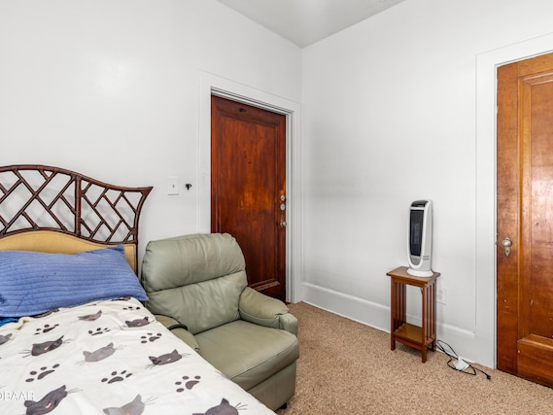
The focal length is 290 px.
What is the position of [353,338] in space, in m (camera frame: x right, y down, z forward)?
(0.64, 1.09, 2.48)

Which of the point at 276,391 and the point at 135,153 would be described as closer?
the point at 276,391

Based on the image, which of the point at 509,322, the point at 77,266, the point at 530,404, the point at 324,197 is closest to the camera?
the point at 77,266

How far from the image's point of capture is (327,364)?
6.83 ft

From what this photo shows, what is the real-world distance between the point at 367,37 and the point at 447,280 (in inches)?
86.9

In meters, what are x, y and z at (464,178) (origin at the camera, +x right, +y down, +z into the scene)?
(1.37, -0.21, 2.21)

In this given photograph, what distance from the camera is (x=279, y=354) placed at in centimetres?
154

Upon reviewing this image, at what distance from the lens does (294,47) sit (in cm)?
318

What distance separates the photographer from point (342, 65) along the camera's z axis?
2911mm

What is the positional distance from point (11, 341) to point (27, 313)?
0.70 feet

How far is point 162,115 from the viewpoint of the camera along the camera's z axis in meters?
2.15

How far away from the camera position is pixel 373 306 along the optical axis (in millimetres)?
2704

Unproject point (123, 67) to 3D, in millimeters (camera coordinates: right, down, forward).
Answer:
(-1023, -936, 1939)

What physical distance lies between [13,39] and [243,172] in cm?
176

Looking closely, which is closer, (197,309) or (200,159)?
(197,309)

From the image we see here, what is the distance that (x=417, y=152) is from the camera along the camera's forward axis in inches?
96.5

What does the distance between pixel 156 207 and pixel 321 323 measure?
1.80 m

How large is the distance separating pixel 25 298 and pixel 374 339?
7.72 ft

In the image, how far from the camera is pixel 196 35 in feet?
7.62

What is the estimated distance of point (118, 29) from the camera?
1.91 meters

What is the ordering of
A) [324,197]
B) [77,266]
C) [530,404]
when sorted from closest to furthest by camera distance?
[77,266]
[530,404]
[324,197]

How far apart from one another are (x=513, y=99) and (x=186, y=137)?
2.30 m
